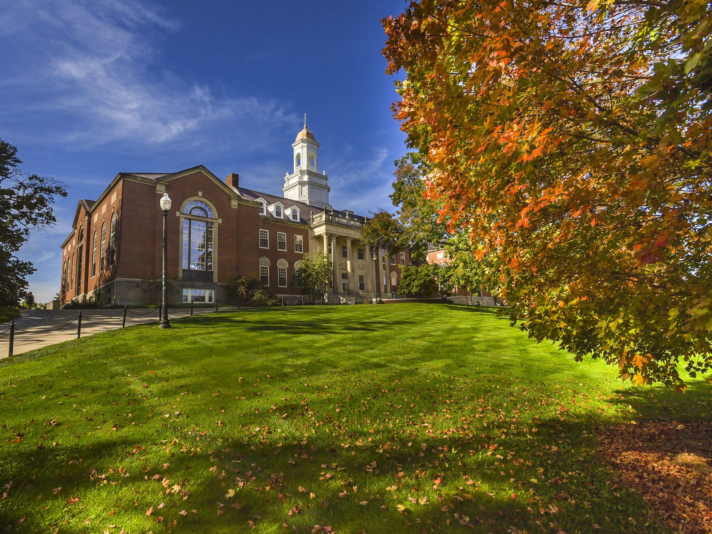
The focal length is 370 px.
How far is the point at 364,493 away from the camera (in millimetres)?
4623

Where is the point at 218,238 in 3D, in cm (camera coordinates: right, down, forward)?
(-1331, -275, 3628)

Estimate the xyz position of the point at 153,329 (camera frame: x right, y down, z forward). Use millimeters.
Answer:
(-8232, 2552, 15325)

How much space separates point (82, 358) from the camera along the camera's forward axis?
10.0m

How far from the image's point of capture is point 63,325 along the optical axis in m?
17.2

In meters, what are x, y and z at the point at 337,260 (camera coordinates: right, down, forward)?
(-2.36, -0.79, 47.76)

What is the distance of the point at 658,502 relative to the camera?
4339mm

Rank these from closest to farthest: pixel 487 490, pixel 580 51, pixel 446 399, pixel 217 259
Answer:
pixel 580 51 < pixel 487 490 < pixel 446 399 < pixel 217 259

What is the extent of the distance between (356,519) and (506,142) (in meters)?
4.34

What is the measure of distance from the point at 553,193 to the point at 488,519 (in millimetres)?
3598

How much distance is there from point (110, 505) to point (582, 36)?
25.9 ft

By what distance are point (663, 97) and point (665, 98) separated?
0.06 ft

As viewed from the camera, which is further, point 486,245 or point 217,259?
point 217,259

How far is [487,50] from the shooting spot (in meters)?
3.60

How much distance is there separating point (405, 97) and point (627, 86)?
3014 mm

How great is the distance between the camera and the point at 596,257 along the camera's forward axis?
4.08m

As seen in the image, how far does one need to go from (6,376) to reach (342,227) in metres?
39.3

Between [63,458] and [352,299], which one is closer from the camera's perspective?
[63,458]

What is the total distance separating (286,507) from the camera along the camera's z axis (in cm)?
430

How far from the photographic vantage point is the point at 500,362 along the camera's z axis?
11.3m

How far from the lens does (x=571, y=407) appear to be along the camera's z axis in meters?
7.67

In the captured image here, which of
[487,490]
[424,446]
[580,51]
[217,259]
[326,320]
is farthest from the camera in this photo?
[217,259]

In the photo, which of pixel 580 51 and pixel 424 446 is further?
pixel 424 446
